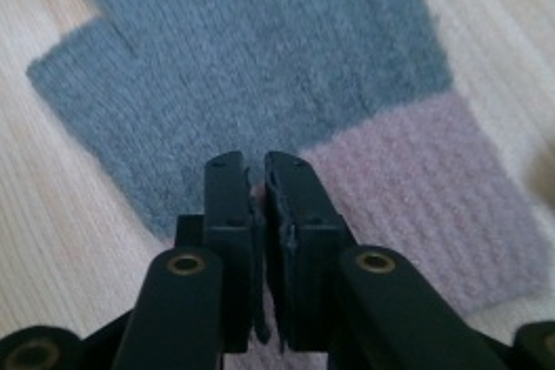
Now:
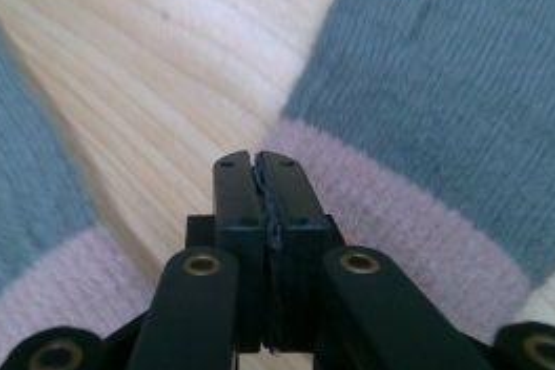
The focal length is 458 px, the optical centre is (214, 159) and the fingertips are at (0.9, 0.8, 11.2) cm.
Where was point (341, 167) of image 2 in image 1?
out of view
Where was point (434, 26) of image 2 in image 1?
out of view
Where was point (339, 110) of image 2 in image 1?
out of view
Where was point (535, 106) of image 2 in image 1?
out of view
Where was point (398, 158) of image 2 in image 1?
out of view
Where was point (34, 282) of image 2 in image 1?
[377, 137]
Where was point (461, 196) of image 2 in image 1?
out of view
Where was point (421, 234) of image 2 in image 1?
out of view
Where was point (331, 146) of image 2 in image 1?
out of view
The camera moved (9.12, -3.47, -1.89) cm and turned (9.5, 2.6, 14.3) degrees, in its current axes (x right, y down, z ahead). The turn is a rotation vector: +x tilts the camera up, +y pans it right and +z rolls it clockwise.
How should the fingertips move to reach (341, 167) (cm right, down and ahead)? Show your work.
In image 1: out of view, so can't triangulate
Depth by eye ≈ 13.6 cm
Right of the camera = (x − centre x) × depth ÷ focal length = (341 − 214) × 13.6 ÷ 458 = 3.8 cm
Down from the camera = (y − centre y) × depth ÷ focal length = (167 − 159) × 13.6 ÷ 458 = 0.2 cm
From the fingertips = (right, down, depth) − fingertips = (3.8, 0.2, 13.6) − (0.9, 0.8, 11.2) = (2.9, -0.6, 2.4) cm
Would closing now pinch that exact spot? no
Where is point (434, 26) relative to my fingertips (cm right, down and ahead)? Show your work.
In image 1: out of view, so can't triangulate
Depth by eye ≈ 15.4 cm
Right of the camera = (x − centre x) × depth ÷ focal length = (434 − 214) × 15.4 ÷ 458 = 7.4 cm
Down from the camera = (y − centre y) × depth ÷ focal length = (26 − 159) × 15.4 ÷ 458 = -4.5 cm
From the fingertips = (right, down, depth) − fingertips = (7.4, -4.5, 15.4) − (0.9, 0.8, 11.2) = (6.5, -5.3, 4.2) cm
Would closing now pinch that exact spot? no
